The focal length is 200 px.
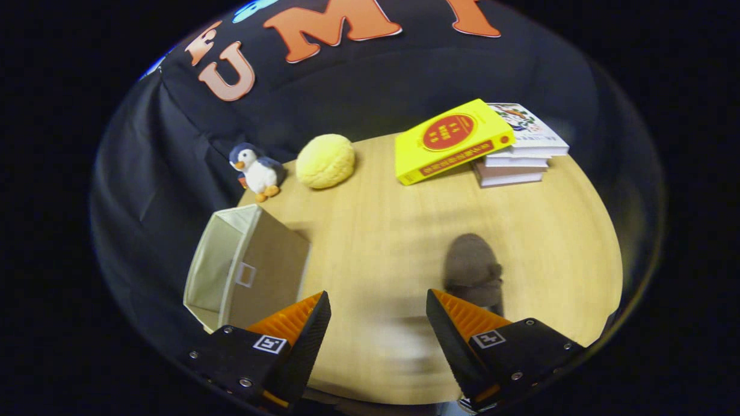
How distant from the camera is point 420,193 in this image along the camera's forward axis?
0.40 meters

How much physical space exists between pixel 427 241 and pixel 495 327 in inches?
10.47

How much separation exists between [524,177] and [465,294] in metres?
0.31

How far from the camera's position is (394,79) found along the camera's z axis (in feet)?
1.48

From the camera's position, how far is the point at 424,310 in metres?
0.26

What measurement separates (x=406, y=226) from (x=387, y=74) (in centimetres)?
48.7

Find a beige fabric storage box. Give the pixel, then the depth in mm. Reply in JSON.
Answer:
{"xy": [247, 267], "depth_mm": 245}

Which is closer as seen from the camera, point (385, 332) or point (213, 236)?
point (385, 332)

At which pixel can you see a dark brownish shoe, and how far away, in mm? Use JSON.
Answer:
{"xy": [473, 270], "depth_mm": 219}

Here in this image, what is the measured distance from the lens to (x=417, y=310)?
261 millimetres

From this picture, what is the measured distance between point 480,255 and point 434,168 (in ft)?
0.72

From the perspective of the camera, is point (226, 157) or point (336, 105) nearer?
point (336, 105)

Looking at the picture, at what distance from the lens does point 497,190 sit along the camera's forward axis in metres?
0.34

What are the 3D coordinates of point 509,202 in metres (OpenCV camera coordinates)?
(0.273, -0.016, 0.317)

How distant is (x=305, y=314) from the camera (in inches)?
4.03

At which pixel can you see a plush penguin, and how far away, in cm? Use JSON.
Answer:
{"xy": [256, 169], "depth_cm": 54.6}

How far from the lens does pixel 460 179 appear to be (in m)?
0.39

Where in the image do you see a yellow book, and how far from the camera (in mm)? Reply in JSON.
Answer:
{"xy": [452, 140], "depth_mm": 352}

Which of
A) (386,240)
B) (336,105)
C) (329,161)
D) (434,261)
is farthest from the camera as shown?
(336,105)

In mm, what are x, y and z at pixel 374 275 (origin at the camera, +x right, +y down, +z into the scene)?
(7, 134, 327)

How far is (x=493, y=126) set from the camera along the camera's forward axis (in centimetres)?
29.2

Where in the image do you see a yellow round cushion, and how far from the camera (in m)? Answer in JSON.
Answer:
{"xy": [325, 161], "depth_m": 0.444}

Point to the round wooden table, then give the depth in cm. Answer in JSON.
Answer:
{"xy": [407, 231], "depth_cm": 36.1}
